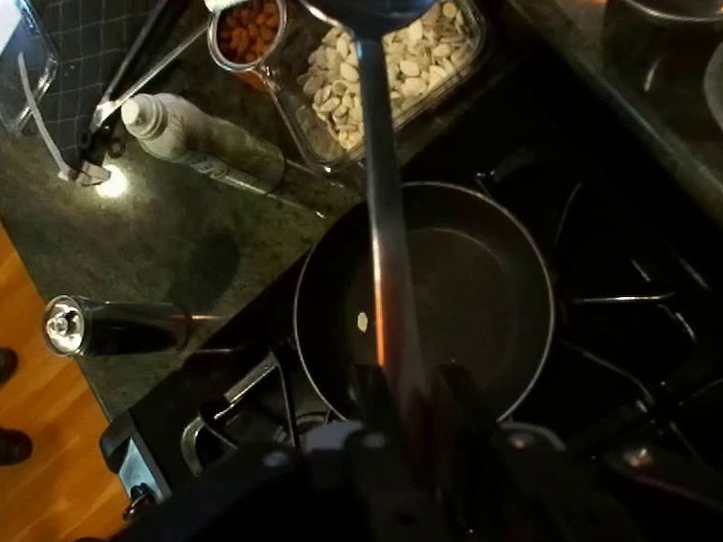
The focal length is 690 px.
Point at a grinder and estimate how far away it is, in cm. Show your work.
Position in the image: (125, 327)
Edge pixels: (116, 302), (116, 353)
Apparent size = 353 - 302 = 51 px
Physical size: about 5.0 cm
Distance from the camera = focal length * physical size / apparent size = 690 * 5.0 / 51 = 67.6 cm
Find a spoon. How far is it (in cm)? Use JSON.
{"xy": [386, 207], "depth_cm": 15.9}
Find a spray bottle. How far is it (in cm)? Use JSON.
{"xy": [209, 146], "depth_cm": 57.7}
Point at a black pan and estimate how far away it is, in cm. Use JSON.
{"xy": [474, 292], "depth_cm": 54.0}
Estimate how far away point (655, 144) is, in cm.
39.0
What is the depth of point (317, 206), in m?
0.670
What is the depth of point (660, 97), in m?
0.383
